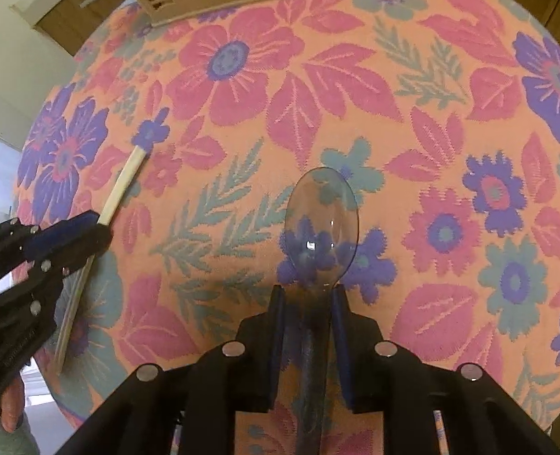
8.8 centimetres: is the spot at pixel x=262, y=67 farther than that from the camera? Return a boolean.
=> True
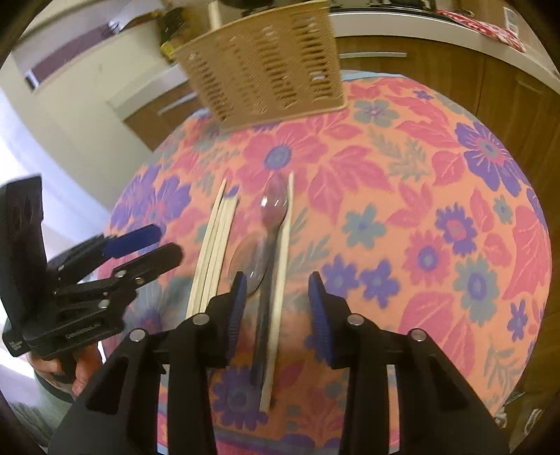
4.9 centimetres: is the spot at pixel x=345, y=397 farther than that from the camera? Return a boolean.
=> True
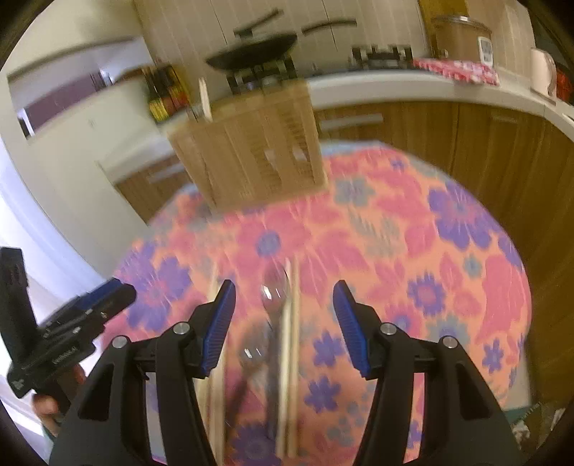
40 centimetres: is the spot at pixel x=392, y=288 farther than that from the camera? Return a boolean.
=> False
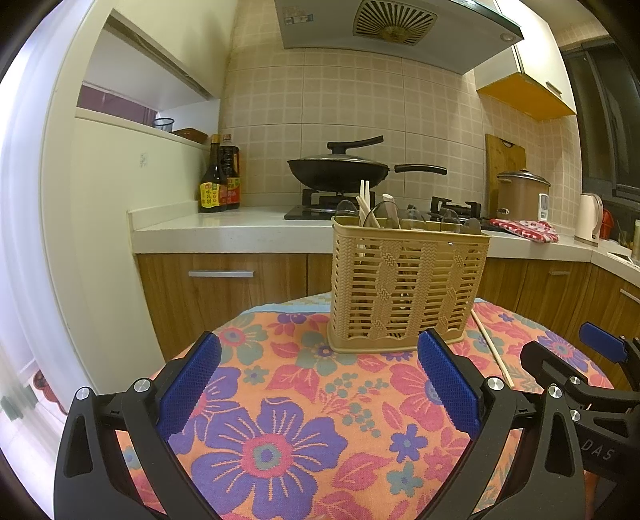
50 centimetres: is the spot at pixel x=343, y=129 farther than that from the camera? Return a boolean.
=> True
